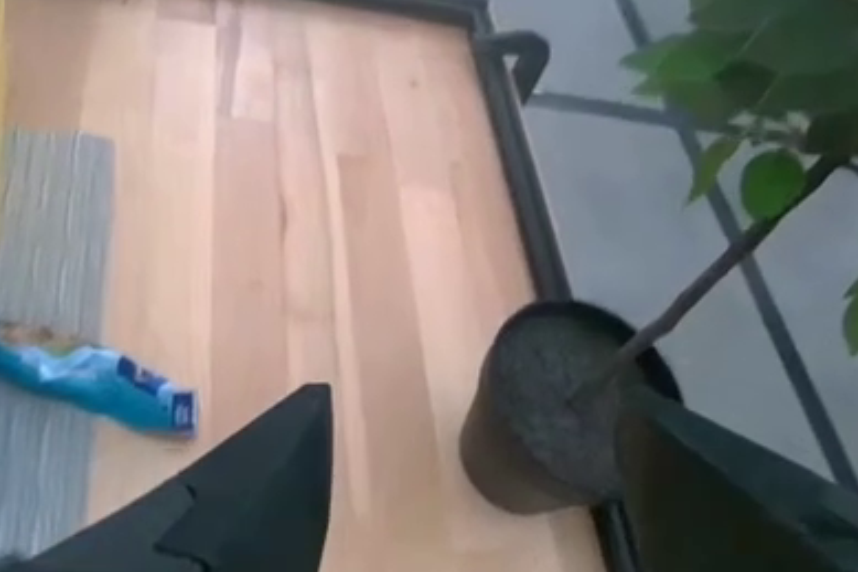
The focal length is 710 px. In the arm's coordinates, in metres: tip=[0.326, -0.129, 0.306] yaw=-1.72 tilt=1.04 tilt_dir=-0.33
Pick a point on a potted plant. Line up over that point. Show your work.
Potted plant: pixel (554, 405)
Going straight down, the gripper lands: below the image
Offset right in the image ~ 0.139 m
Offset up in the image ~ 0.144 m
Image right, in the arm's axes = (cos(yaw), sin(yaw)) = (cos(-1.72), sin(-1.72)) = (-0.149, -0.989)
Image up, in the arm's axes = (-sin(yaw), cos(yaw)) = (0.989, -0.149)
Move = offset right * image right + offset up * image up = 0.139 * (-0.149, -0.989) + 0.144 * (0.989, -0.149) = (0.122, -0.159) m
Goal = tip + move = (0.326, -0.129) + (0.122, -0.159) = (0.448, -0.288) m
Length of the move = sqrt(0.122**2 + (-0.159)**2) = 0.200 m
Lined up before the move (within 0.02 m)? 0.200 >= 0.02, so no
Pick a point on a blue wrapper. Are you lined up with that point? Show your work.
Blue wrapper: pixel (82, 369)
Going straight down, the gripper lands: below the image
Offset right in the image ~ -0.109 m
Offset up in the image ~ 0.154 m
Image right, in the arm's axes = (cos(yaw), sin(yaw)) = (cos(-1.72), sin(-1.72)) = (-0.149, -0.989)
Image up, in the arm's axes = (-sin(yaw), cos(yaw)) = (0.989, -0.149)
Move = offset right * image right + offset up * image up = -0.109 * (-0.149, -0.989) + 0.154 * (0.989, -0.149) = (0.169, 0.085) m
Goal = tip + move = (0.326, -0.129) + (0.169, 0.085) = (0.495, -0.044) m
Length of the move = sqrt(0.169**2 + 0.085**2) = 0.189 m
Lined up (within 0.02 m)? 0.189 >= 0.02, so no
